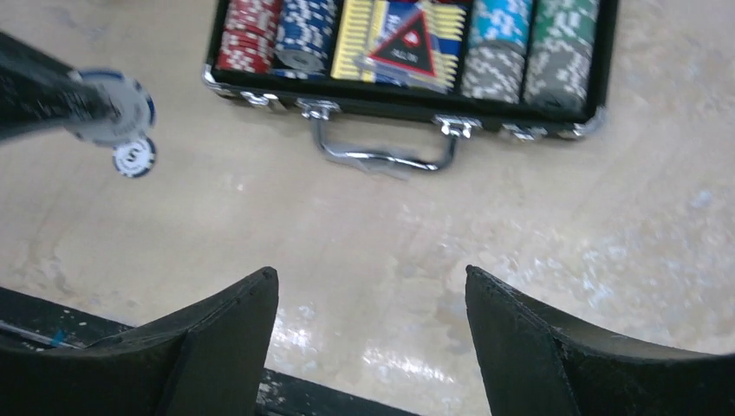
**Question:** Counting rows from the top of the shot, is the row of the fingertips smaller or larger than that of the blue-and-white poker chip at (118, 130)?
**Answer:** larger

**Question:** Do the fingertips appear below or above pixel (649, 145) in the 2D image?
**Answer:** below

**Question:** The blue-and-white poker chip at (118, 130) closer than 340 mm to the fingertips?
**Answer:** yes

